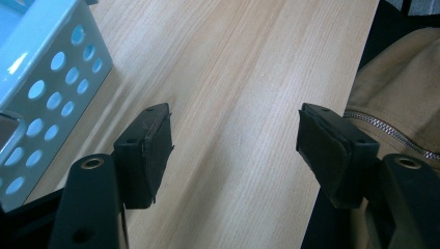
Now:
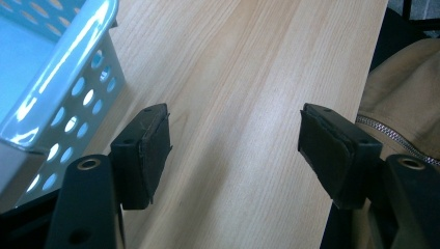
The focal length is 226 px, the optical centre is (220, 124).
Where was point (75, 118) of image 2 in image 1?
[57, 95]
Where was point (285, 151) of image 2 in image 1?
[273, 136]
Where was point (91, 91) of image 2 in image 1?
[74, 69]
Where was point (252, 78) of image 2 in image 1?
[241, 63]
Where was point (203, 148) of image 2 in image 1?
[190, 132]
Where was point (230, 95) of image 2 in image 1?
[219, 80]
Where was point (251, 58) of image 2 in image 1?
[240, 44]
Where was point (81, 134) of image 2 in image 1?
[66, 112]
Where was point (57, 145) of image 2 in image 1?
[39, 121]
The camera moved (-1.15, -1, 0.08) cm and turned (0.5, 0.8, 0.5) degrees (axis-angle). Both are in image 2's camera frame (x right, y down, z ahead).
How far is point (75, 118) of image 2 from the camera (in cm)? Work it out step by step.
In image 1: (57, 95)
Lens distortion: small
Without the rotation = (57, 95) rotated by (-0.5, -0.8, -0.5) degrees = (52, 98)
Shift in x = 52 - 75 = -23 px
Pixels from centre = 52 - 220 = -168 px
Depth = (focal length * move right - pixels from centre * move ahead) / shift = (226 * (-1.15) - (-168) * 0.08) / (-23) = (-259.9 - (-13.44)) / (-23) = -246.46 / (-23) = 10.7 cm
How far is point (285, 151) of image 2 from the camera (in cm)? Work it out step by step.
In image 1: (273, 136)
Lens distortion: small
Without the rotation = (273, 136) rotated by (-0.5, -0.8, -0.5) degrees = (270, 137)
Shift in x = 270 - 285 = -15 px
Pixels from centre = 270 - 220 = 50 px
Depth = (focal length * move right - pixels from centre * move ahead) / shift = (226 * (-1.15) - 50 * 0.08) / (-15) = (-259.9 - 4) / (-15) = -263.9 / (-15) = 17.6 cm
